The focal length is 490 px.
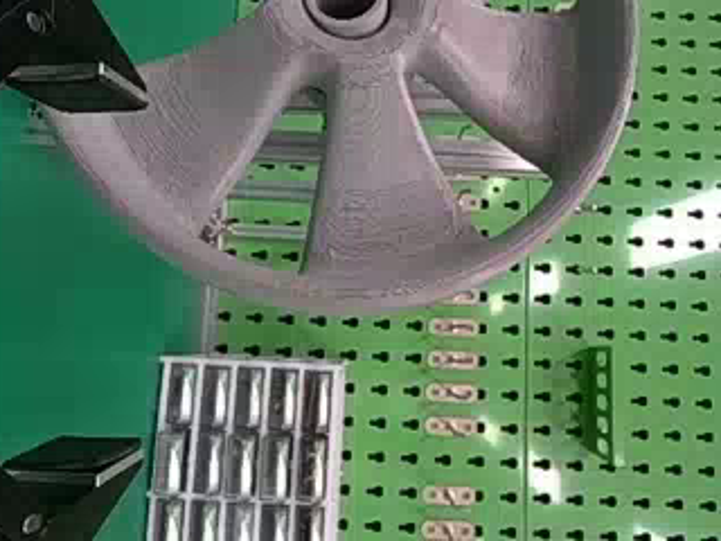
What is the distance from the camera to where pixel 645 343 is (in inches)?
29.09

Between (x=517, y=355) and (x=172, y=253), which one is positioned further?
(x=517, y=355)

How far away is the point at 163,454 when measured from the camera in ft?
1.907

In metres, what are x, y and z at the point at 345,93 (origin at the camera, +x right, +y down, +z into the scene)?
(-0.007, -0.082, 0.227)

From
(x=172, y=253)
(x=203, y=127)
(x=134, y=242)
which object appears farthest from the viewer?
(x=134, y=242)

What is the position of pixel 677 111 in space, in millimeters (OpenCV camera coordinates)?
(528, -265, 792)

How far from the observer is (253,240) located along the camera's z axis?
77.6 centimetres

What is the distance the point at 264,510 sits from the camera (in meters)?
0.581

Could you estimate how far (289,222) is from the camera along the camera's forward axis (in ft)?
2.582

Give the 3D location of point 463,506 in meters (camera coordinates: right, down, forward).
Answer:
(0.153, 0.351, 0.714)

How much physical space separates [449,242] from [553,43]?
112 mm

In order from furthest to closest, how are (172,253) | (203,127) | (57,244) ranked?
(57,244) → (203,127) → (172,253)

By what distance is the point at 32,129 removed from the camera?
0.377m

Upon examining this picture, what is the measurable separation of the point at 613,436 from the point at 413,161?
2.015 ft

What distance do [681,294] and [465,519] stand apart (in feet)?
1.592

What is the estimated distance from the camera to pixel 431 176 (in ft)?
0.760

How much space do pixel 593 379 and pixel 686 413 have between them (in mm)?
161

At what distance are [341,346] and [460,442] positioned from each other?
0.232m

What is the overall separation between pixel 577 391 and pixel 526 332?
0.389 feet

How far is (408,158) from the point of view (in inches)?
9.05

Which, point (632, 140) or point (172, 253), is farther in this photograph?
point (632, 140)

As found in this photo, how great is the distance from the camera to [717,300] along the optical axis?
0.744 metres

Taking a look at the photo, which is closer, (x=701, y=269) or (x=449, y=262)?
(x=449, y=262)
